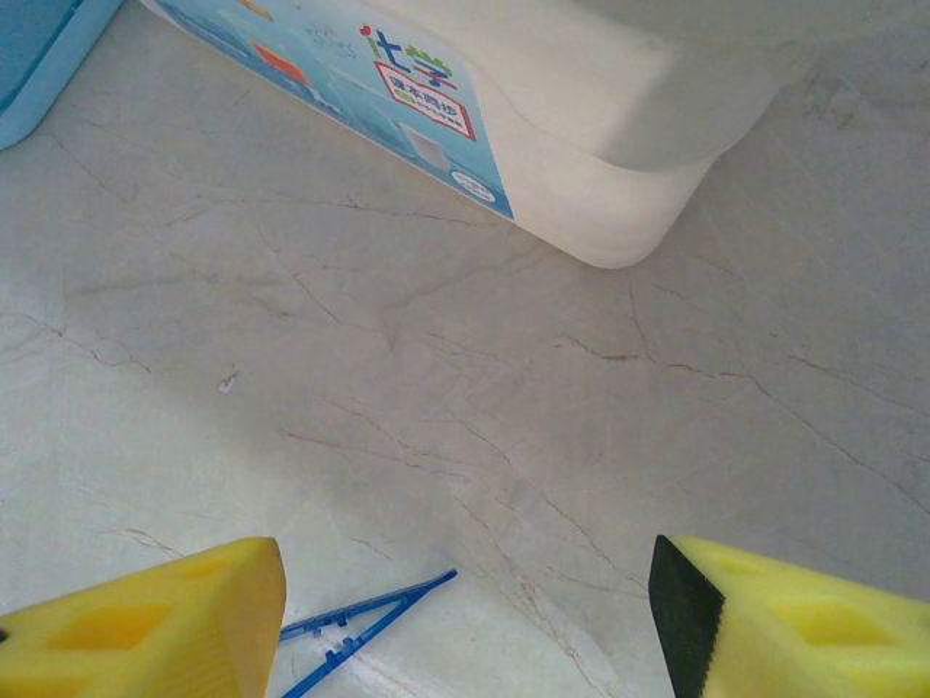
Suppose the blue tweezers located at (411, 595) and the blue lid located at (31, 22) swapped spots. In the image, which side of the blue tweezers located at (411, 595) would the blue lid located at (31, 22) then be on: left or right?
right
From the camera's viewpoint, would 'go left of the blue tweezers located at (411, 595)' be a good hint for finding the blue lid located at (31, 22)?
yes
